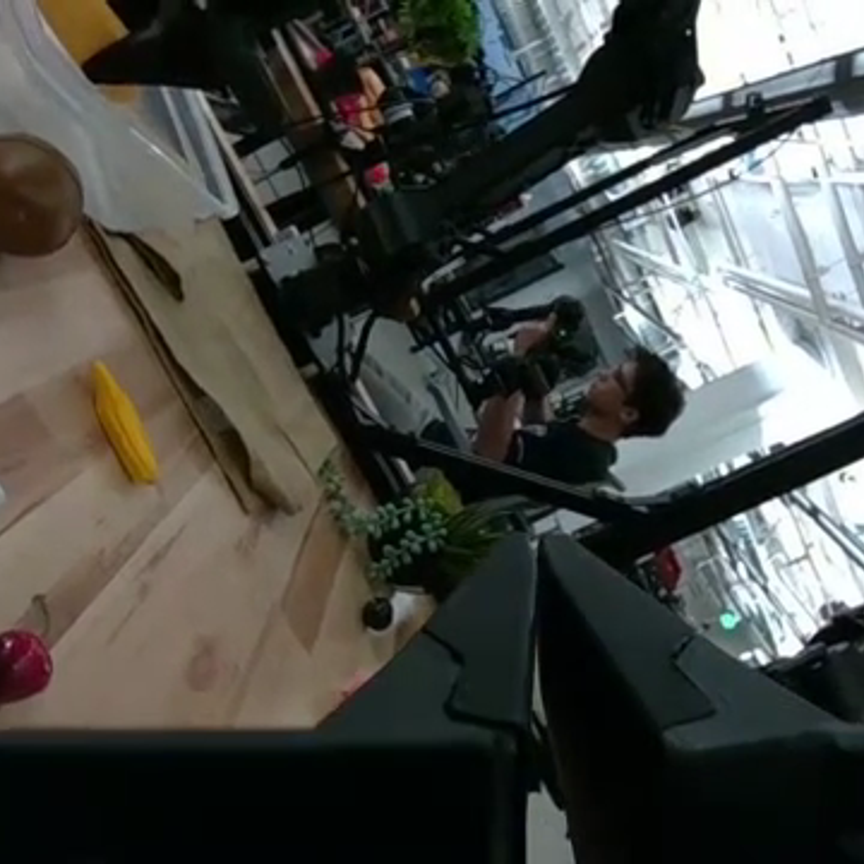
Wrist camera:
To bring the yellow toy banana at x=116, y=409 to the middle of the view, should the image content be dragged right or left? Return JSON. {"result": "right"}
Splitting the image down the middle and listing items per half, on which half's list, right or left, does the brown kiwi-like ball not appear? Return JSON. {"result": "right"}
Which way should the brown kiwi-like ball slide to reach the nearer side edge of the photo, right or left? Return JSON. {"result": "left"}
